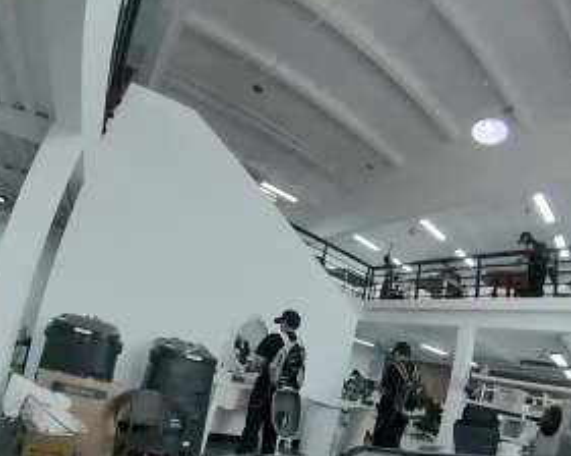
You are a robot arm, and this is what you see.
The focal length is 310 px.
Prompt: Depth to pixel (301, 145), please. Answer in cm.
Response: 746

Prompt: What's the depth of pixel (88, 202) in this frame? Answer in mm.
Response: 2650

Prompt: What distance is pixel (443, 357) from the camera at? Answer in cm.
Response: 770

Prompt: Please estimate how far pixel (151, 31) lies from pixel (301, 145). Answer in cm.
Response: 413

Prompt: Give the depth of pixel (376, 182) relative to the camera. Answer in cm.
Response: 781

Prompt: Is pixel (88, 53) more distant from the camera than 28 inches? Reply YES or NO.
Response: YES

